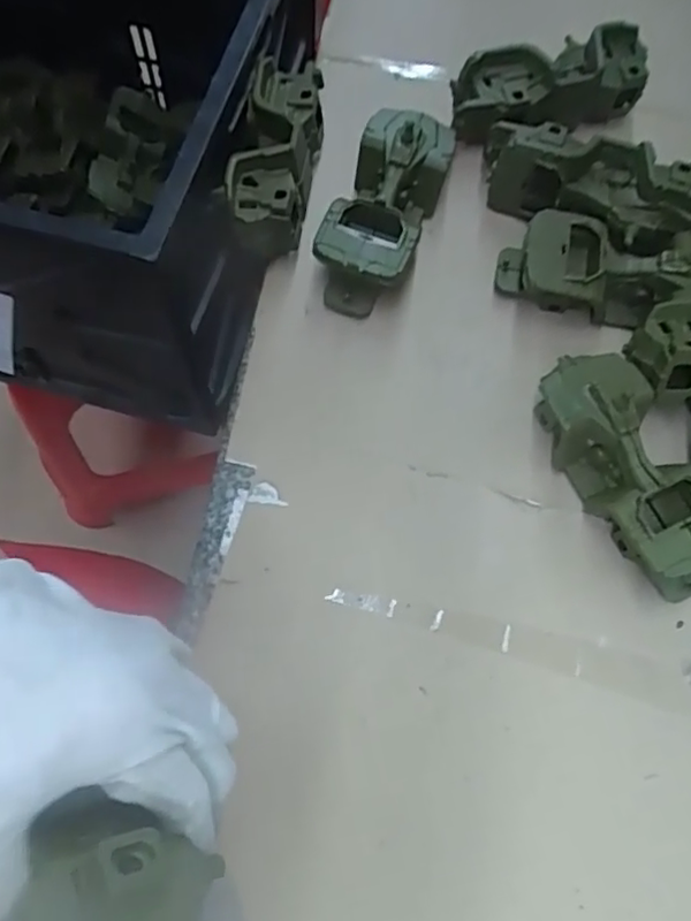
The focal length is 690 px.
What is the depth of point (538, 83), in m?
0.60
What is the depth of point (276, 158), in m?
0.56
